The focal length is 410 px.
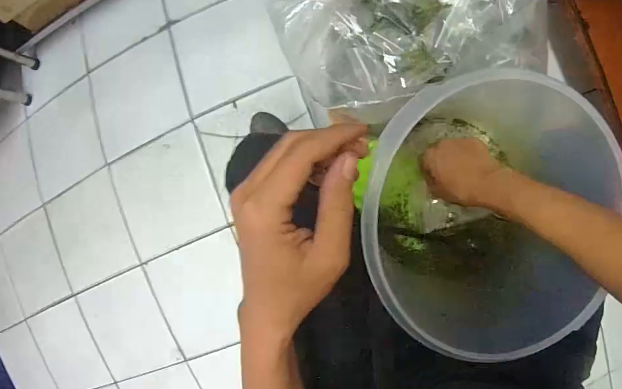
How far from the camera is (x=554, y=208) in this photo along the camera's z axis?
12.80 inches

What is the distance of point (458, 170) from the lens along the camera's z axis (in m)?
0.41

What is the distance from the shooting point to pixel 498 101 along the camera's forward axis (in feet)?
1.68

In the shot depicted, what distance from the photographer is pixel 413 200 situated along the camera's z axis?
534mm

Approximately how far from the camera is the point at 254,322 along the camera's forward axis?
0.873 ft

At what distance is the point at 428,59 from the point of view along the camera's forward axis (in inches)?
17.45

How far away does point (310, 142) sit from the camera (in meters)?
0.23

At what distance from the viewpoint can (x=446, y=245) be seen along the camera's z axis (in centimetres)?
52.3

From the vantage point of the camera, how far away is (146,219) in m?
1.04
